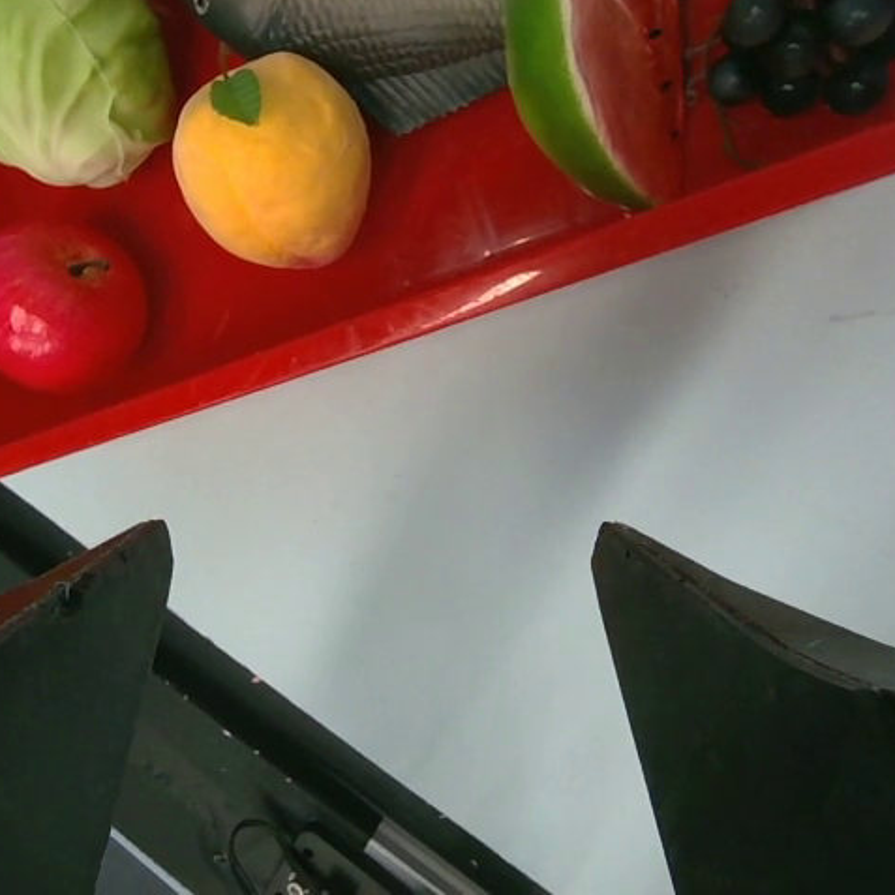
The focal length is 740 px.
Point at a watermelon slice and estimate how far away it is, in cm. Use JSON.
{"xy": [593, 59], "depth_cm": 24.6}
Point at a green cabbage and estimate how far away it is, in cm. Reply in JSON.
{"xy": [60, 77], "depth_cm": 28.8}
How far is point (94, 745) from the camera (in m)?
0.11
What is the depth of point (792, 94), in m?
0.25
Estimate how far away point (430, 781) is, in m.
0.38
